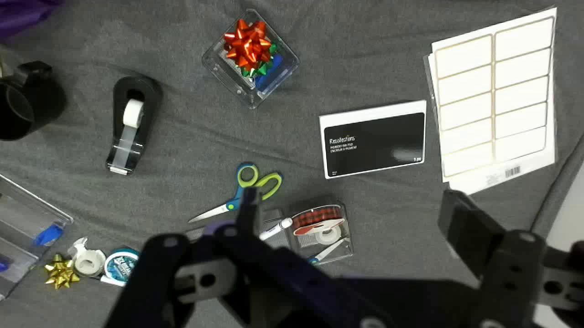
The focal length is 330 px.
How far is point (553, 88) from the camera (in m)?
0.640
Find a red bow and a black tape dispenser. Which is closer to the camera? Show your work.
Red bow: pixel (248, 46), depth: about 44.7 cm
Black tape dispenser: pixel (137, 89), depth: about 50.7 cm
Compare the depths: 44.7 < 50.7
Closer to the camera: red bow
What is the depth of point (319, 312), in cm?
7.3
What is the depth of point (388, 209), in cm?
70.6
